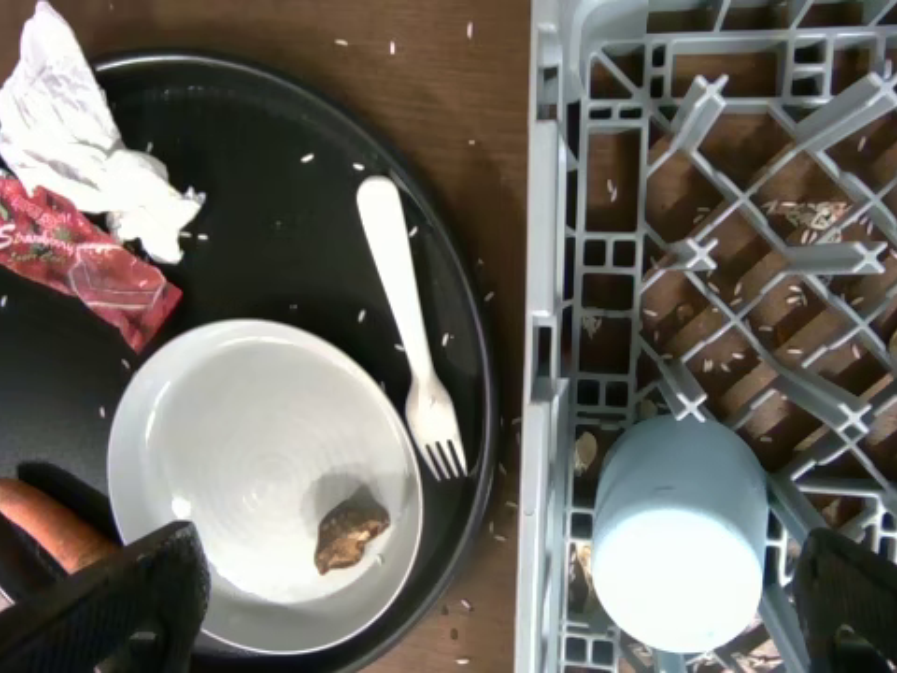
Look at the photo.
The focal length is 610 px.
### Would lifting the carrot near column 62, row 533 straight up in the picture leave it on the right side of the image?
no

### Suppose a robot drags the carrot a little to the right. Relative to the image, is that toward the centre or away from the centre?
toward the centre

### For the shortest reach from an image edge to the red snack wrapper, should the arm enter from the left or right edge?
left

### Within the frame, could more equal-width items be lined up side by side to the left of the red snack wrapper than to its right?
no

